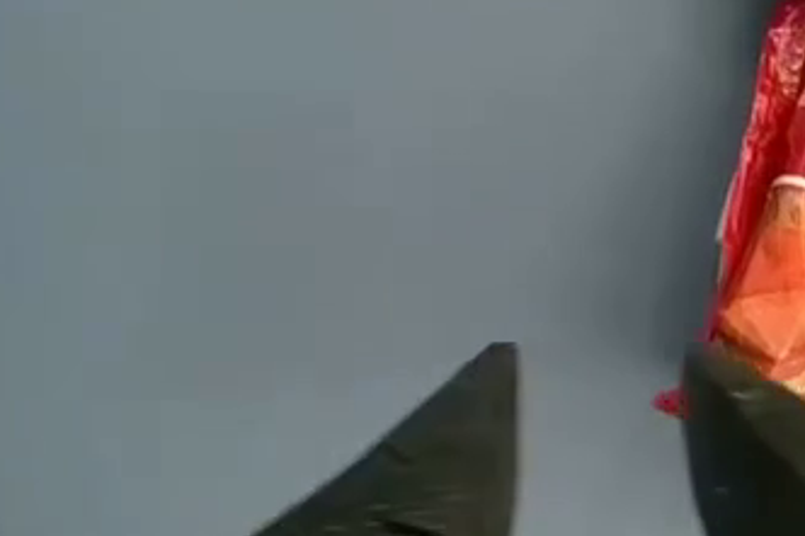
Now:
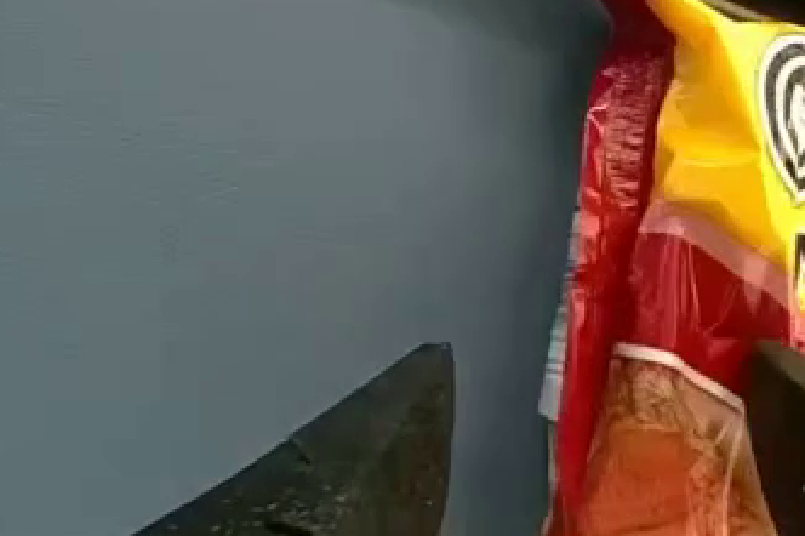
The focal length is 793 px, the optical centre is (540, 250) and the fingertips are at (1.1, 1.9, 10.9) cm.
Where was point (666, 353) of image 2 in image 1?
out of view
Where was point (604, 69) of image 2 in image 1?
[785, 5]
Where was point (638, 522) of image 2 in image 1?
[772, 287]
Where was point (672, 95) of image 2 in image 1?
out of view
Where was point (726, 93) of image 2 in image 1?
out of view
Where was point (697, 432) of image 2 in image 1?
out of view
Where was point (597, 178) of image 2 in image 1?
[771, 72]
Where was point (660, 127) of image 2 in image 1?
out of view
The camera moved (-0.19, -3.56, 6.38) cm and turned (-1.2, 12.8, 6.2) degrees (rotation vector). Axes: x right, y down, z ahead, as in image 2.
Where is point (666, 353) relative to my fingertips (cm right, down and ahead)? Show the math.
In image 1: out of view, so can't triangulate
Depth ≈ 10.9 cm
Right of the camera = (x - centre x) * depth / focal length = (666 - 540) * 10.9 / 793 = 1.7 cm
Down from the camera = (y - centre y) * depth / focal length = (353 - 250) * 10.9 / 793 = 1.4 cm
From the fingertips = (right, down, depth) - fingertips = (1.7, 1.4, 10.9) - (1.1, 1.9, 10.9) = (0.6, -0.5, 0.0) cm
Between the fingers? yes
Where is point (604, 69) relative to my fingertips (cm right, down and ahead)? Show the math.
In image 1: (785, 5)
Lens distortion: small
Without the rotation = (785, 5) rotated by (1.2, -12.8, -6.2) degrees = (574, -18)
Shift in y = -18 - 69 = -87 px
Pixels from centre = -18 - 250 = -268 px
Depth = (focal length * move down - pixels from centre * move ahead) / shift = (793 * (-3.56) - (-268) * 6.38) / (-87) = (-2823.08 - (-1709.84)) / (-87) = -1113.24 / (-87) = 12.8 cm
Right of the camera = (x - centre x) * depth / focal length = (604 - 540) * 12.8 / 793 = 1.0 cm
Down from the camera = (y - centre y) * depth / focal length = (69 - 250) * 12.8 / 793 = -2.9 cm
From the fingertips = (right, down, depth) - fingertips = (1.0, -2.9, 12.8) - (1.1, 1.9, 10.9) = (-0.1, -4.8, 1.9) cm
Between the fingers? no
